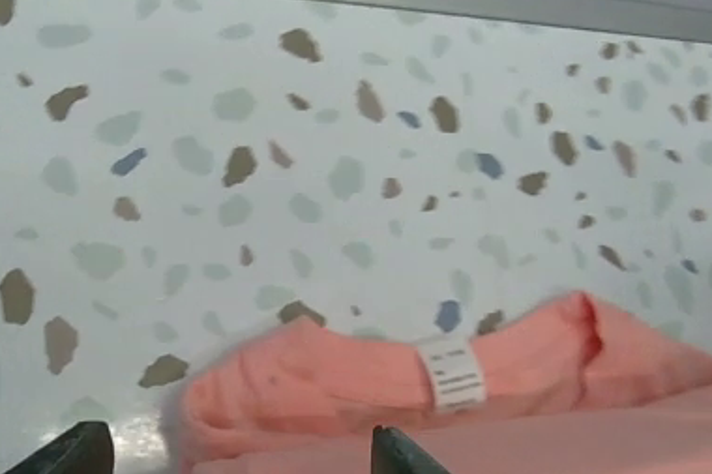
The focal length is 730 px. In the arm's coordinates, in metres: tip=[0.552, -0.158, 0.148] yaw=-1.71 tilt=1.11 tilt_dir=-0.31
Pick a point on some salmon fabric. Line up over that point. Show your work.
Salmon fabric: at (624, 439)
Spot straight below the gripper: (138, 465)
Offset right in the picture: about 0.178 m
Offset up in the picture: about 0.010 m
Picture right, in the arm's axes = (cos(yaw), sin(yaw)) = (cos(-1.71), sin(-1.71)) = (-0.139, -0.990)
Picture up, in the arm's axes = (-sin(yaw), cos(yaw)) = (0.990, -0.139)
Move = offset right * picture right + offset up * picture up = 0.178 * (-0.139, -0.990) + 0.010 * (0.990, -0.139) = (-0.015, -0.178) m
Goal = tip + move = (0.552, -0.158) + (-0.015, -0.178) = (0.537, -0.336) m
Length of the move = sqrt((-0.015)^2 + (-0.178)^2) = 0.179 m
Lined up before the move (within 0.02 m)? 0.179 >= 0.02, so no
